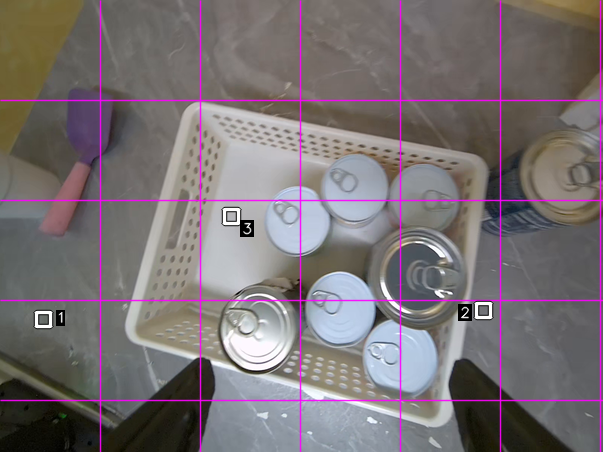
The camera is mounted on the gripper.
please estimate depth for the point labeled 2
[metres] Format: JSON {"answer_m": 0.303}
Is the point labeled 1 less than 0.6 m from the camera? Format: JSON {"answer": true}
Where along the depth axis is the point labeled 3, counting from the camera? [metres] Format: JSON {"answer_m": 0.375}
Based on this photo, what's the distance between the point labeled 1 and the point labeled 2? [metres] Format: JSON {"answer_m": 0.607}
